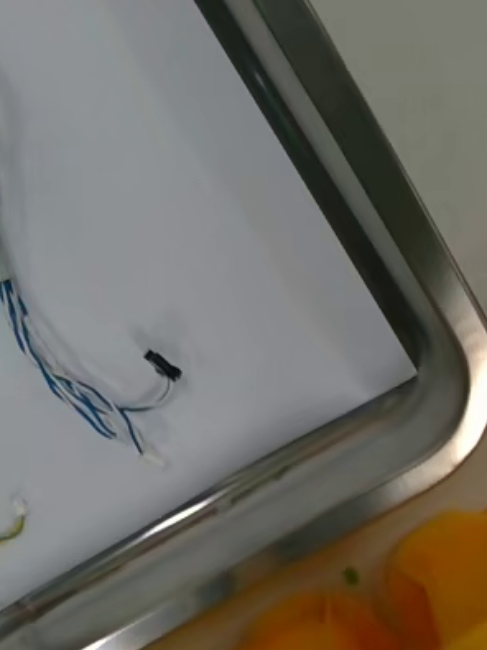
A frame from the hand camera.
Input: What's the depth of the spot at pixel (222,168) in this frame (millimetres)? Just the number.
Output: 203
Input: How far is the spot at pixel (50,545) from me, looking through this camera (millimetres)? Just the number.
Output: 235
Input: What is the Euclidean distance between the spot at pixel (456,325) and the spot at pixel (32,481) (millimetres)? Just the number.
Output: 153
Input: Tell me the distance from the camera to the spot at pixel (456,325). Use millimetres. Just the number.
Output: 186
